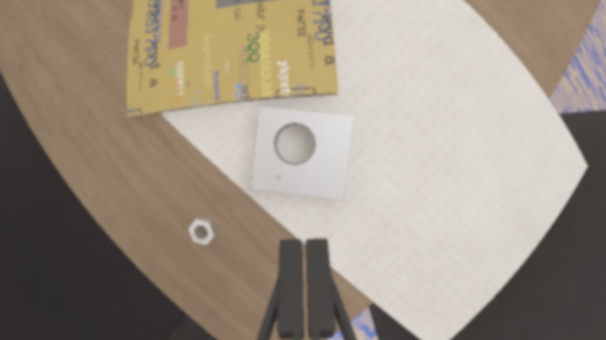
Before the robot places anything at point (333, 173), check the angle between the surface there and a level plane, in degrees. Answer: 0
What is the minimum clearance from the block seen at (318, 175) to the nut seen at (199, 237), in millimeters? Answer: 62
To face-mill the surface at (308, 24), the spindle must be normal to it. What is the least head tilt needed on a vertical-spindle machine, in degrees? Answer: 0
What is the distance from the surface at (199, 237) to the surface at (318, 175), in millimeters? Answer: 145
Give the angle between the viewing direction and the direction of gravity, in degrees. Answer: 5
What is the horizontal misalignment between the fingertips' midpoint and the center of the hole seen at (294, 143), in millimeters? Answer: 43
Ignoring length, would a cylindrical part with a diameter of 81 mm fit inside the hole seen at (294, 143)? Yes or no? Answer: no
